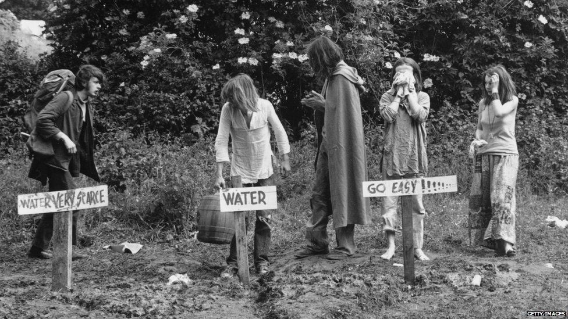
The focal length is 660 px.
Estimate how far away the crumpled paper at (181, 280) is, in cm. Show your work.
Edge pixels: (167, 280), (192, 280)
Physical size ≈ 22.1 cm
Size in the image = 192 - 167 = 25 px
Depth = focal length * physical size / size in the image = 660 * 22.1 / 25 = 583.4 cm
